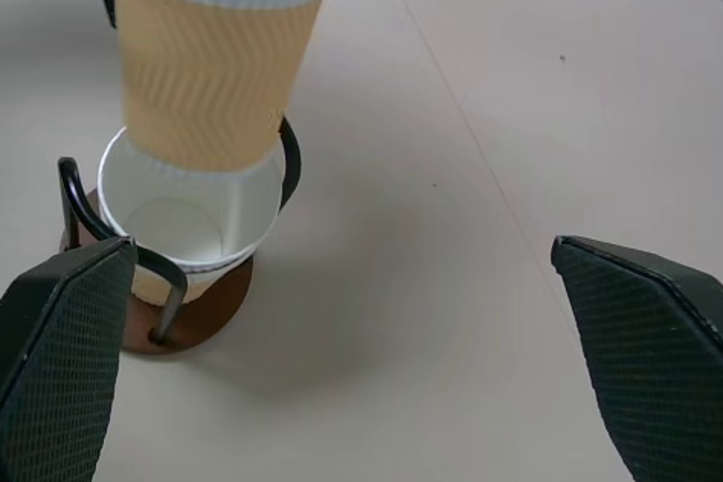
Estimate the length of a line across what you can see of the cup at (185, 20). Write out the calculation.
True size ~ 6.0 cm
Opposite edges: (116, 17), (311, 26)
Apparent size = sqrt((311 - 116)**2 + (26 - 17)**2) = 195 px
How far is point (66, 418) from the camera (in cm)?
7.2
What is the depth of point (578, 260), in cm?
9.7
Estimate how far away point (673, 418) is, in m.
0.073
